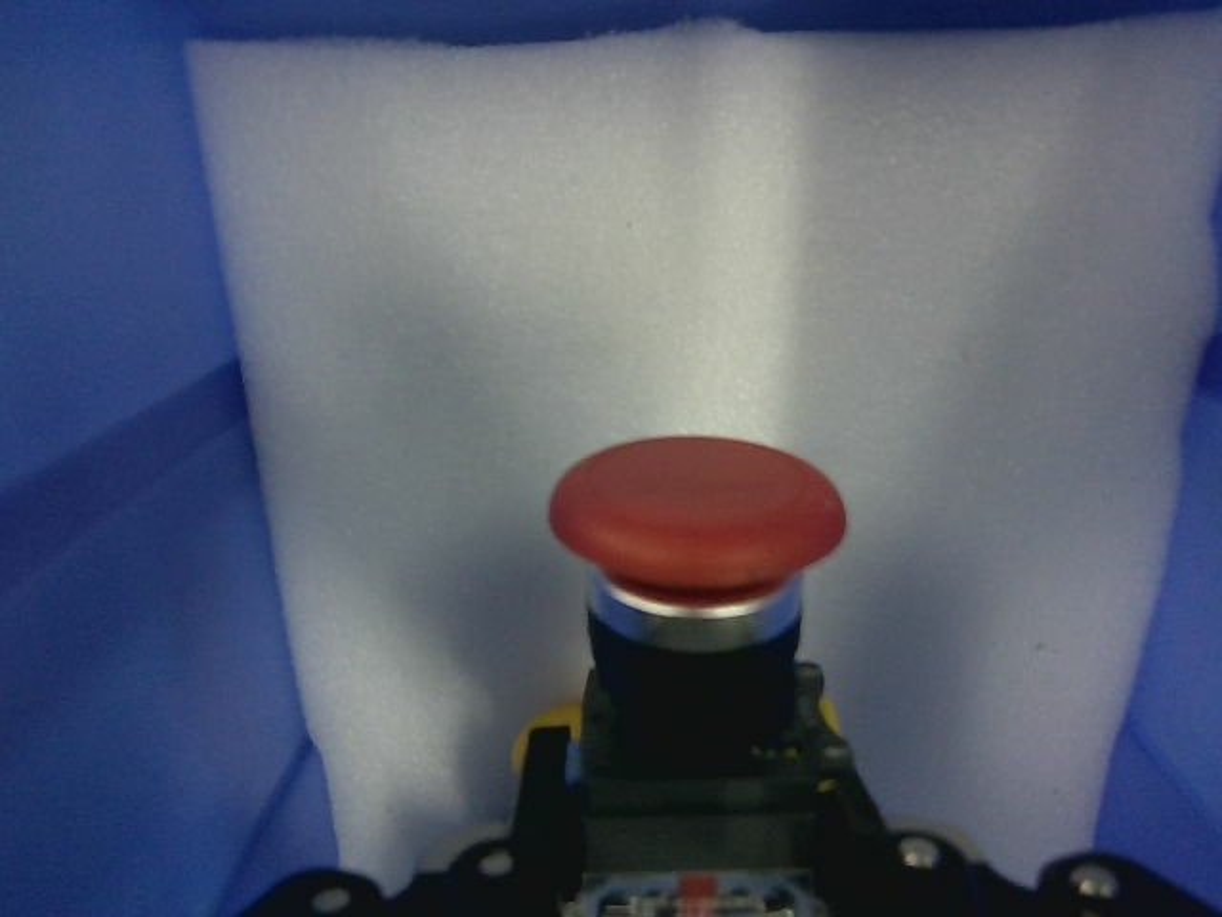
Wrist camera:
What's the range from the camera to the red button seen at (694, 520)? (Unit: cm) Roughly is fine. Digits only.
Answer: 13
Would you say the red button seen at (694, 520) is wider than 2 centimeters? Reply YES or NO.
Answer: YES
